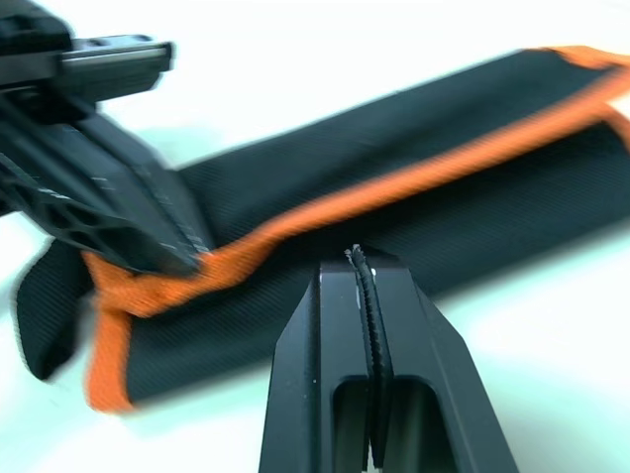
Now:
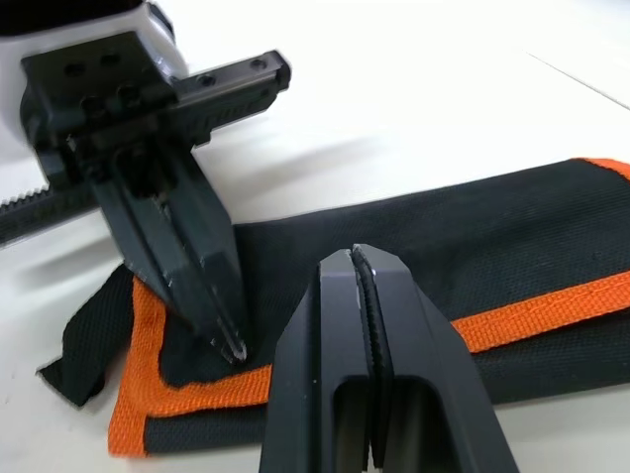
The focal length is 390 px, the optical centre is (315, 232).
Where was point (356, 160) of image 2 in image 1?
[299, 97]
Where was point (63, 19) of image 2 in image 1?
out of view
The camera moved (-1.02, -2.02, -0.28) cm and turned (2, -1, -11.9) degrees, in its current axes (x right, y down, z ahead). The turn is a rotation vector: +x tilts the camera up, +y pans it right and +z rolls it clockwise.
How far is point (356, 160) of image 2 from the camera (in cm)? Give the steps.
Match in image 1: (299, 97)
Lens distortion: small
With the camera's turn undone = (299, 97) rotated by (-2, 1, 11.9) degrees = (332, 112)
Disparity in y = 112 - 160 = -48 px
Pixels from centre = 112 - 232 = -120 px
Depth = (focal length * move down - pixels from centre * move ahead) / disparity = (390 * (-2.02) - (-120) * (-0.28)) / (-48) = (-787.8 - 33.6) / (-48) = -821.4 / (-48) = 17.1 cm
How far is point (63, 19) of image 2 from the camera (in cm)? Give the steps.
Match in image 1: out of view, so can't triangulate
Depth by eye: about 11.5 cm
